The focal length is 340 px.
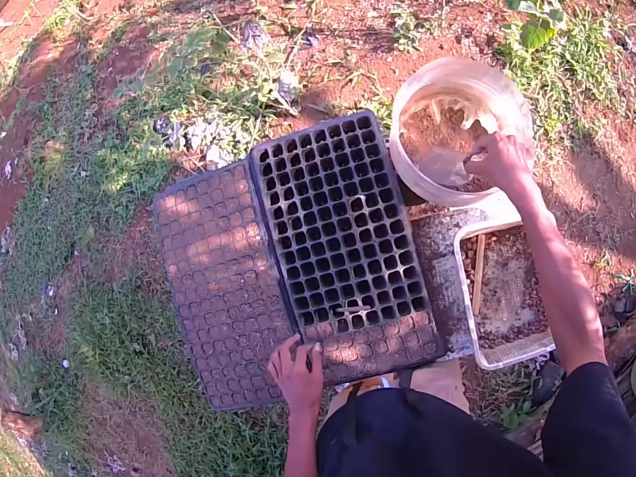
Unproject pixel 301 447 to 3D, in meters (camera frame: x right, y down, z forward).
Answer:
(-0.038, 0.359, 0.510)

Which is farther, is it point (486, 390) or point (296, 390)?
point (486, 390)

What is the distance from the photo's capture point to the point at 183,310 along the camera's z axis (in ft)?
2.42

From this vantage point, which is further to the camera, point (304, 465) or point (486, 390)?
point (486, 390)

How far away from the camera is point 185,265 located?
0.74 m

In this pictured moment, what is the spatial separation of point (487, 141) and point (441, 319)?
0.38 m

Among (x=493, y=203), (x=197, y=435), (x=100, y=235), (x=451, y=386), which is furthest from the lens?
(x=100, y=235)

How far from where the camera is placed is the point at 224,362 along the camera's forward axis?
0.72 meters

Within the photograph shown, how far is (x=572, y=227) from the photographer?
1237 millimetres

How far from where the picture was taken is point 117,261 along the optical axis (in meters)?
1.73

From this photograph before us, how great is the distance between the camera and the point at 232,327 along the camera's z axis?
2.343ft

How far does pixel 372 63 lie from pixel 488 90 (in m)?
1.02

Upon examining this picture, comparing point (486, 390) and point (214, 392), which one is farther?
point (486, 390)

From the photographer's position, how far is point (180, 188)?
2.453 feet

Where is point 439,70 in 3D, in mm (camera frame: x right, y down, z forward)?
(208, -298, 525)

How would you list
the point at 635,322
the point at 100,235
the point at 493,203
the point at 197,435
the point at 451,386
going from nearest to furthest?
the point at 451,386 → the point at 493,203 → the point at 635,322 → the point at 197,435 → the point at 100,235

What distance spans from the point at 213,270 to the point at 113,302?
128.6 cm

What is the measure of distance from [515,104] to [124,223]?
6.468 ft

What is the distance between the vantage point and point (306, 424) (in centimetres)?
54.6

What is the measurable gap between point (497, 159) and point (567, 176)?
123.1 cm

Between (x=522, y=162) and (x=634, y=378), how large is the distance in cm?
132.3

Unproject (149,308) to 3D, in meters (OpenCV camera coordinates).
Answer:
(-0.864, 0.356, 1.564)

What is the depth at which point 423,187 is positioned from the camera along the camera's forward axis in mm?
588
